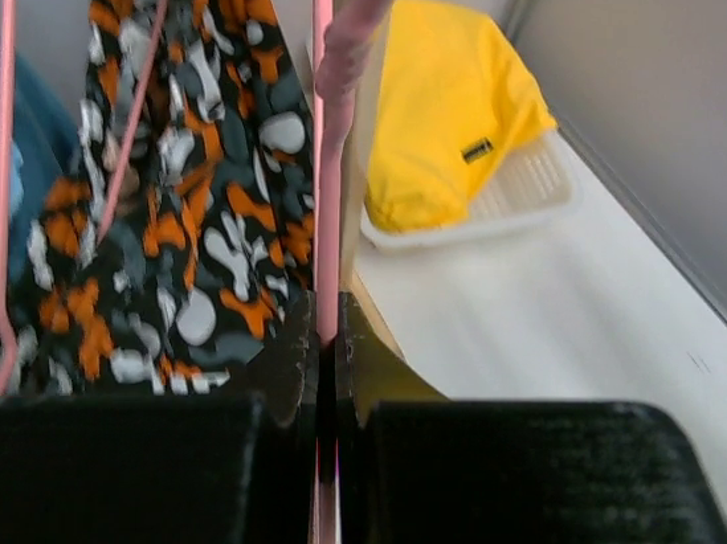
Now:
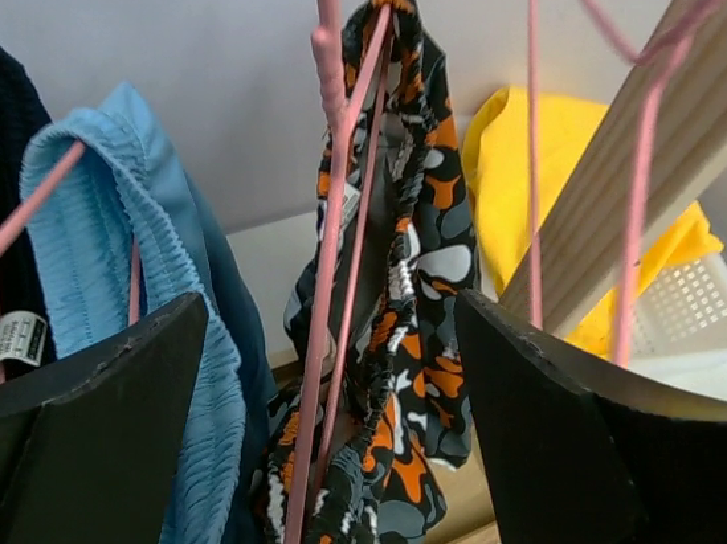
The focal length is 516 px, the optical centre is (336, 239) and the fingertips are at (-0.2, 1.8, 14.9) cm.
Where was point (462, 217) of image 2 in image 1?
[291, 91]
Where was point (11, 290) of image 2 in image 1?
out of view
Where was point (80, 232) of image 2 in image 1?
out of view
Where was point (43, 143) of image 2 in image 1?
out of view
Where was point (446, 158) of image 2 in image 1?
[266, 34]
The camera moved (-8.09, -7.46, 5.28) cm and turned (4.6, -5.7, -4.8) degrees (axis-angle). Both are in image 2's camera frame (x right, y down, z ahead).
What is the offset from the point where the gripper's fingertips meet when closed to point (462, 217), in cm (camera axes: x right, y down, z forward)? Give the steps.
Match in image 1: (291, 91)
Lens distortion: small
With the camera's turn undone = (291, 91) rotated by (-4.6, 5.7, 4.8) degrees = (353, 134)
Disparity in x = 353 - 462 = -109 px
Pixels from centre = 353 - 336 = 17 px
Depth = (focal length × move right - pixels from centre × move ahead) / disparity = (516 × (-8.09) - 17 × 5.28) / (-109) = (-4174.44 - 89.76) / (-109) = -4264.2 / (-109) = 39.1 cm
Right of the camera = (x - centre x) × depth / focal length = (462 - 336) × 39.1 / 516 = 9.5 cm
Down from the camera = (y - centre y) × depth / focal length = (217 - 239) × 39.1 / 516 = -1.7 cm
From the fingertips = (right, down, depth) - fingertips = (9.5, -1.7, 39.1) - (-0.2, 1.8, 14.9) = (9.7, -3.5, 24.2) cm
Between the fingers? no
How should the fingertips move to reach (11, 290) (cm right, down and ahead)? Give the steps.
Match in image 1: out of view, so can't triangulate
Depth ≈ 23.4 cm
Right of the camera ≈ -14.9 cm
Down from the camera ≈ 2.3 cm
From the fingertips = (right, down, depth) - fingertips = (-14.9, 2.3, 23.4) - (-0.2, 1.8, 14.9) = (-14.7, 0.5, 8.5) cm
Between the fingers? no
